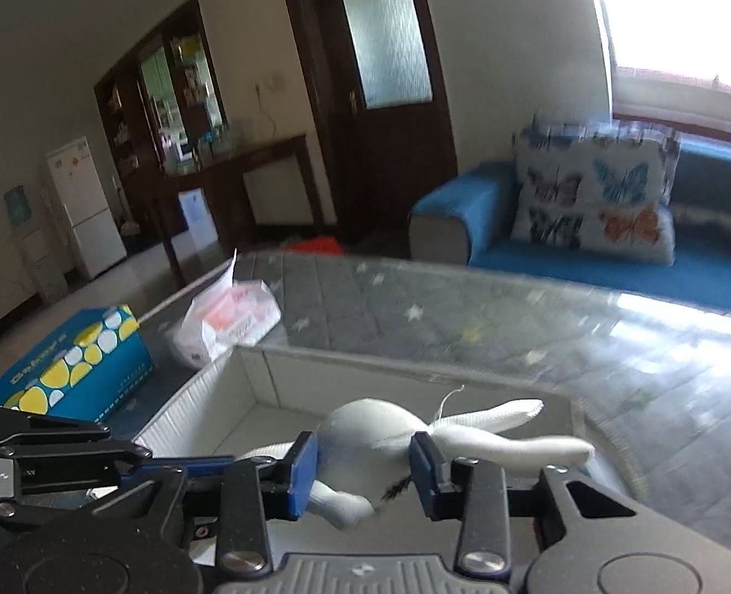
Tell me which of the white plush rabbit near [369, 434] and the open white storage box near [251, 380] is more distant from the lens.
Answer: The open white storage box.
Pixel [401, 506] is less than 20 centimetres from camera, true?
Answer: Nope.
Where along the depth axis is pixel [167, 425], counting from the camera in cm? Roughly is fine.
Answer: 29 centimetres.
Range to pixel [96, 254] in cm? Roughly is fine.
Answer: 345 centimetres.
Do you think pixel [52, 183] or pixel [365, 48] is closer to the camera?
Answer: Pixel [365, 48].
